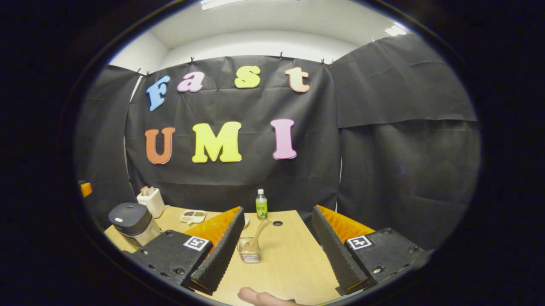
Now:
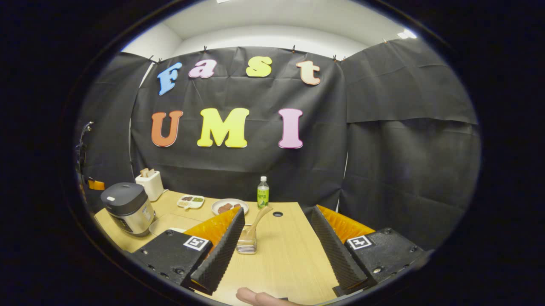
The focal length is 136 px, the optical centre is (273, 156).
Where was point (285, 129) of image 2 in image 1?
[278, 140]
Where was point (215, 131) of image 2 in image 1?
[209, 147]
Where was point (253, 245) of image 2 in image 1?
[257, 255]
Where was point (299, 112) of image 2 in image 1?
[291, 122]
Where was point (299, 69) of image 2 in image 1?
[288, 77]
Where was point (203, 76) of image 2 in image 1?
[192, 90]
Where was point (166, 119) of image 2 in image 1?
[159, 136]
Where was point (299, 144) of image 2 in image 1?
[293, 154]
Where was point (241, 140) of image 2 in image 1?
[235, 154]
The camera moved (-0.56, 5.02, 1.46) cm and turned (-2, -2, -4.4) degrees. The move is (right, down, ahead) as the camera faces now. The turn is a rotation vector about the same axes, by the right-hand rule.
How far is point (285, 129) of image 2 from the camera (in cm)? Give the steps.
Same point in image 1: (278, 140)
Lens distortion: small
Without the rotation = (278, 140) rotated by (2, 2, 4.4) degrees = (284, 136)
Disparity in y = 136 - 129 = 7 px, too small to triangulate
Depth ~ 83.4 cm
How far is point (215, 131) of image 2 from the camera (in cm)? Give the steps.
Same point in image 1: (209, 147)
Lens distortion: too large to triangulate
Depth ~ 81.8 cm
